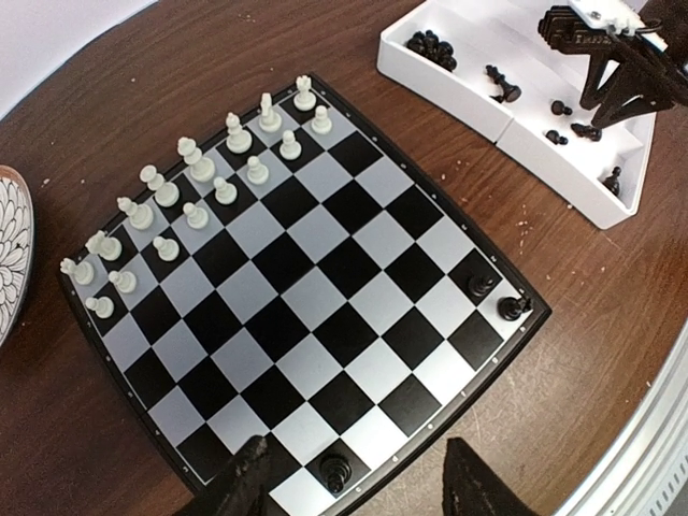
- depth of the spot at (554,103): 30 cm
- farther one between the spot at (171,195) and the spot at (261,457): The spot at (171,195)
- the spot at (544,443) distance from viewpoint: 23 cm
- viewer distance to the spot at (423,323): 24 cm
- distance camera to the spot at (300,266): 24 cm
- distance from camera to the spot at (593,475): 23 cm
